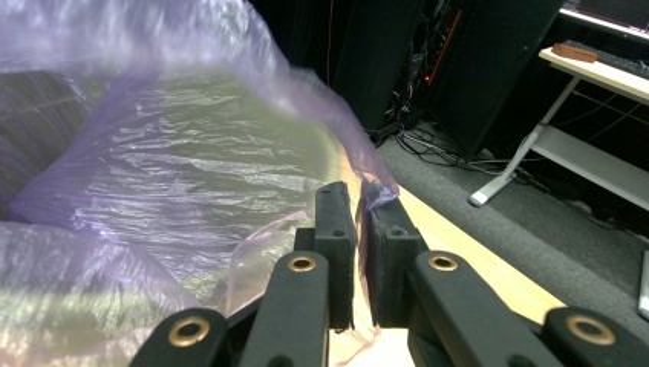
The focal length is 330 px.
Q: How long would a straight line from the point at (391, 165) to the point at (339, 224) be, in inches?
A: 68.2 inches or so.
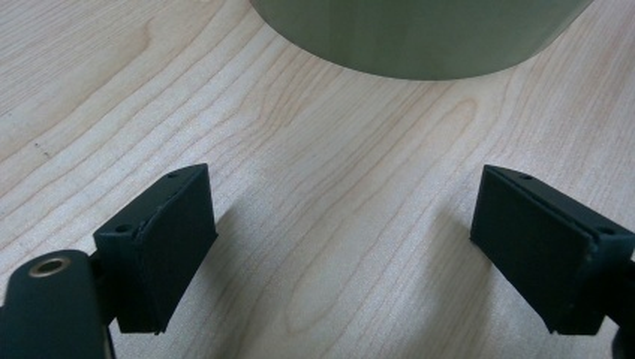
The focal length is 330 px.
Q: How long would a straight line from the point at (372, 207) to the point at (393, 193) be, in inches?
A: 0.3 inches or so.
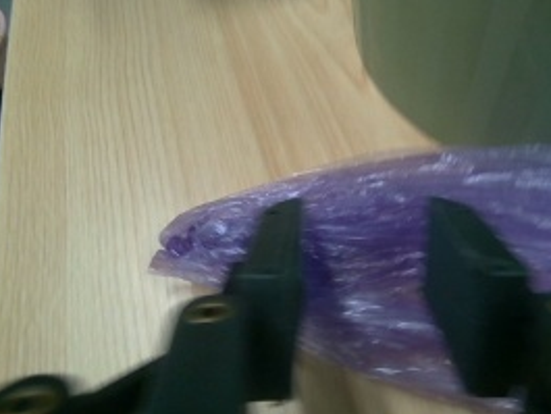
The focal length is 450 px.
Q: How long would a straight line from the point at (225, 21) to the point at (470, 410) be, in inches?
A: 6.5 inches or so.
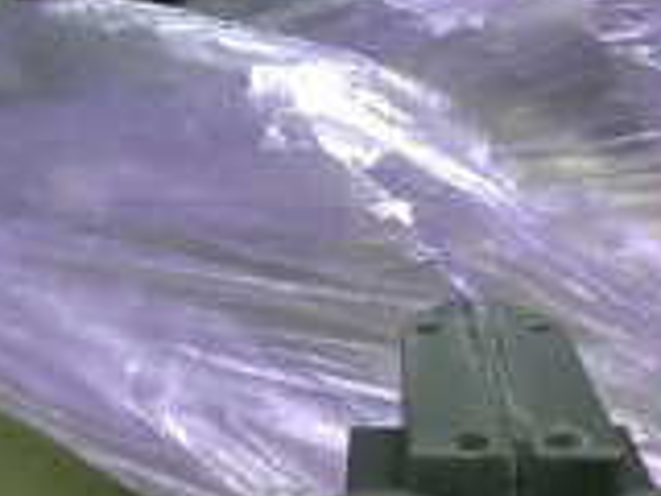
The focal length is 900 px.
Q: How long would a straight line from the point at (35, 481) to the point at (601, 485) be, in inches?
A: 10.3 inches or so.
